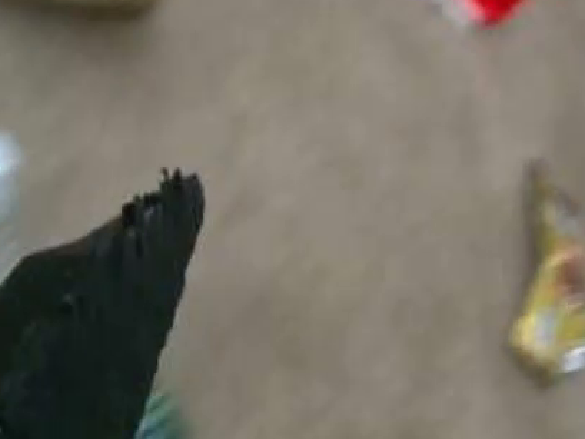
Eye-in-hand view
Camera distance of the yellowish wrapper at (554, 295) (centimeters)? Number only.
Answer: 60.2
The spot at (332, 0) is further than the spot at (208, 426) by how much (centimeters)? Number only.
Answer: 21.4
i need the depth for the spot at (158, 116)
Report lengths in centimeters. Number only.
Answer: 48.5
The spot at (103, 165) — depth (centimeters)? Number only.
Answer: 45.1
